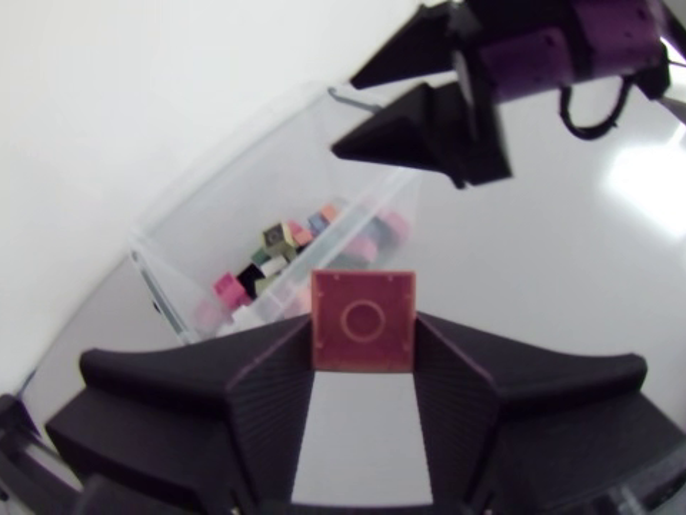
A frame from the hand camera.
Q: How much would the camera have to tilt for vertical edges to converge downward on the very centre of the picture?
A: 33°
